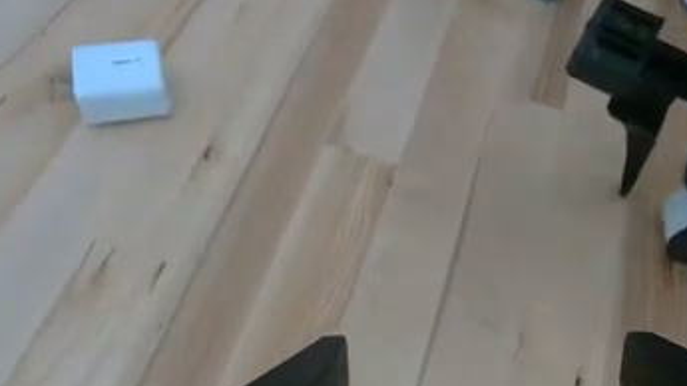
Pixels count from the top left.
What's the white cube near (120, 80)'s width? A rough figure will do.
approx. 5 centimetres
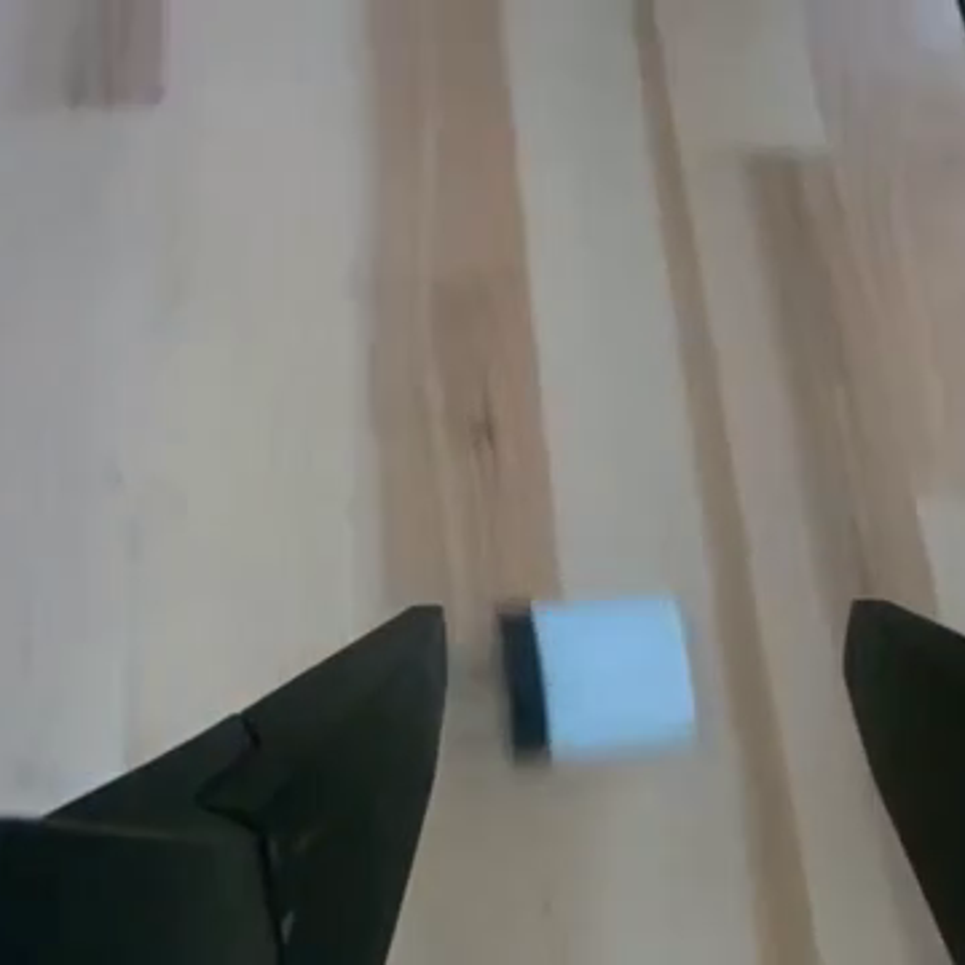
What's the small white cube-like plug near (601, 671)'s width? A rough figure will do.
approx. 4 centimetres
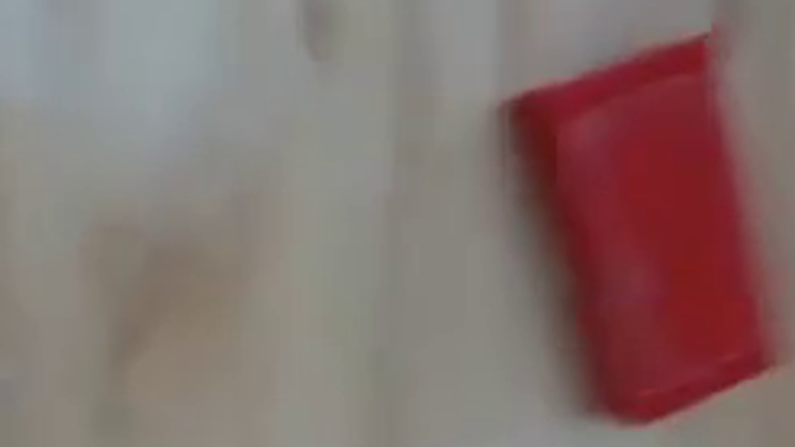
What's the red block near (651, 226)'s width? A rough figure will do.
approx. 3 centimetres
